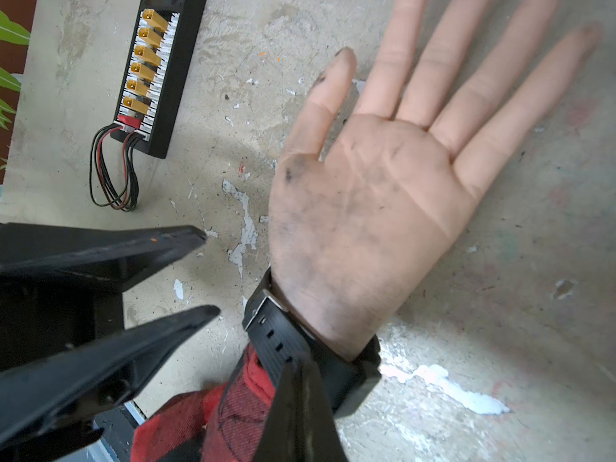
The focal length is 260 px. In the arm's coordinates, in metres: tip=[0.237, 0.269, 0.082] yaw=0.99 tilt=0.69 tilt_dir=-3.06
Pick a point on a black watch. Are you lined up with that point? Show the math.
Black watch: at (275, 332)
Spot straight below the gripper: (314, 361)
Error right in the picture ~ -0.018 m
Error up in the picture ~ 0.009 m
Picture right, in the arm's axes = (cos(yaw), sin(yaw)) = (cos(0.99), sin(0.99)) = (0.549, 0.836)
Picture up, in the arm's axes = (-sin(yaw), cos(yaw)) = (-0.836, 0.549)
Move = error right * picture right + error up * picture up = -0.018 * (0.549, 0.836) + 0.009 * (-0.836, 0.549) = (-0.017, -0.010) m
Goal = tip + move = (0.237, 0.269) + (-0.017, -0.010) = (0.220, 0.259) m
Length of the move = sqrt((-0.017)**2 + (-0.010)**2) = 0.01972 m
Lined up (within 0.02 m)? 0.01972 < 0.02, so yes
